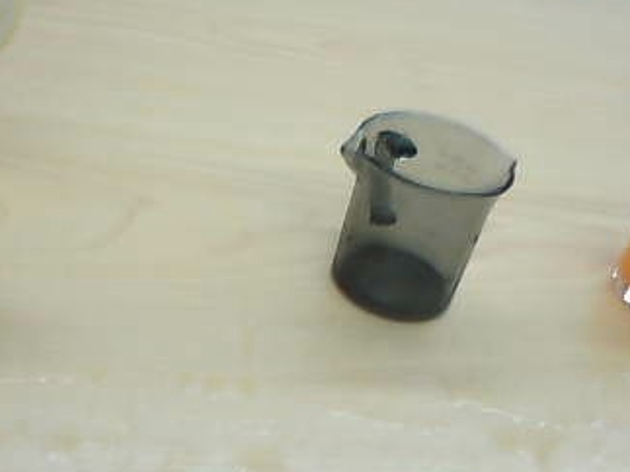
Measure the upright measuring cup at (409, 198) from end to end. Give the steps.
Physical size ≈ 8.1 cm
Opposite edges: (355, 303), (450, 120)
Size in pixels = √((450 - 355)² + (303 - 120)²) = 206 px
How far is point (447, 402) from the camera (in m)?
0.30
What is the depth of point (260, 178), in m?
0.40
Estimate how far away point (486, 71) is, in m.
0.55
